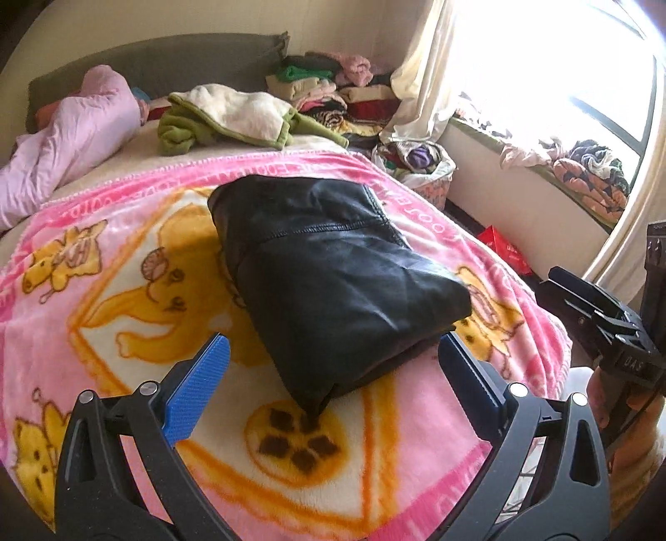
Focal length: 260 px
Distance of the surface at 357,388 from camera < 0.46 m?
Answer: Yes
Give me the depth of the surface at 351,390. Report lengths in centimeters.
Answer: 23 cm
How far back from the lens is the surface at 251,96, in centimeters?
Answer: 83 cm
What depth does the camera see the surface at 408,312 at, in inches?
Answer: 8 in
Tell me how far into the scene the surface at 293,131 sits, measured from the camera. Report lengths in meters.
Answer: 0.97 m
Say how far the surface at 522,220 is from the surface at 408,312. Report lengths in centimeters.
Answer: 162 cm
